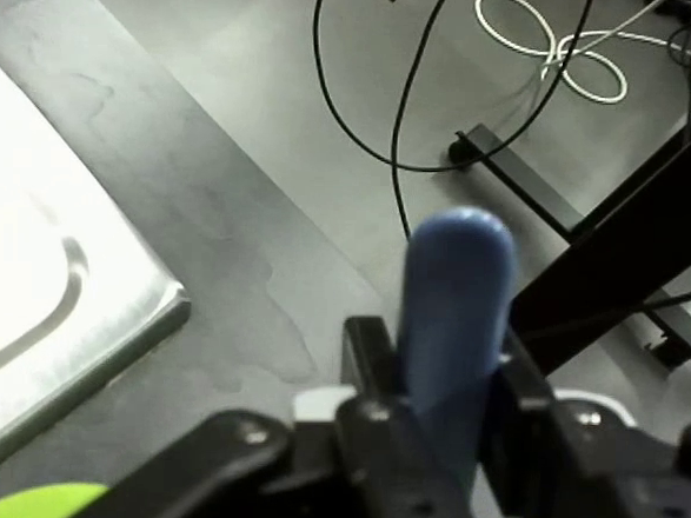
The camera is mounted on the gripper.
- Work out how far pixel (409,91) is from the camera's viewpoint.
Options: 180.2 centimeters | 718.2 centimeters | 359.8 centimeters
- 180.2 centimeters
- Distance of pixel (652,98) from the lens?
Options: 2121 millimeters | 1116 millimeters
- 2121 millimeters
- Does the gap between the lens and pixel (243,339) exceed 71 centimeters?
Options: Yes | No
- No
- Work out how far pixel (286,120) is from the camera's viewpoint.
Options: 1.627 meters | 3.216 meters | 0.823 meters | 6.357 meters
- 1.627 meters
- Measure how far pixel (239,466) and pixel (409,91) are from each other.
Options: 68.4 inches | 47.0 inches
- 68.4 inches
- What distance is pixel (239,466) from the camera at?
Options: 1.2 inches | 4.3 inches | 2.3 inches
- 4.3 inches
